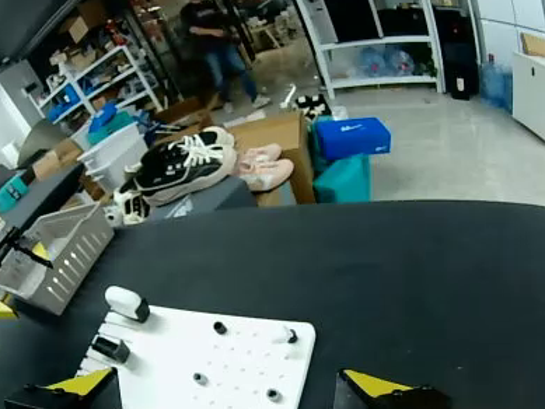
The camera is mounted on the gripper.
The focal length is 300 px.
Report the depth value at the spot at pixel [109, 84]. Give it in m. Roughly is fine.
3.2
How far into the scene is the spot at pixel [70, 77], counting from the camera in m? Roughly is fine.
3.2
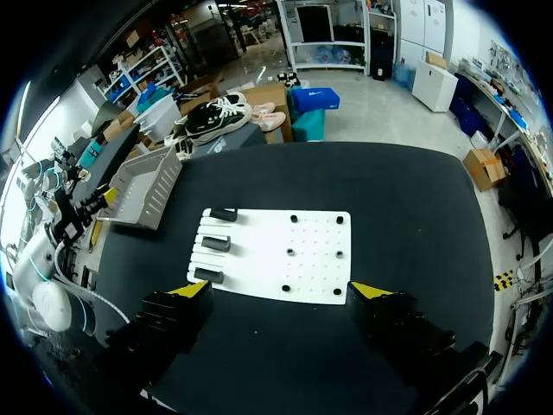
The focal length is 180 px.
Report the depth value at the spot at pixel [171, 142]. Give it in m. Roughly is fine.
0.8
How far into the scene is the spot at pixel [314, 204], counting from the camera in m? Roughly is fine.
0.3
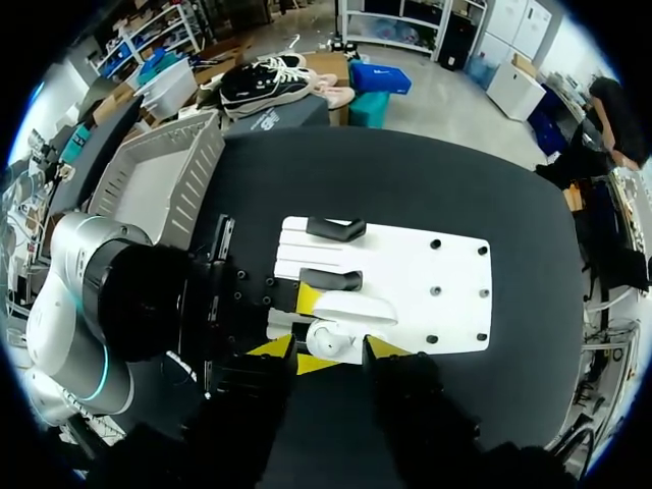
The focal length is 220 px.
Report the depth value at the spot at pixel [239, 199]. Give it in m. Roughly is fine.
0.3
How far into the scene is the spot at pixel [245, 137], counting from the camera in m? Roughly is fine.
0.3
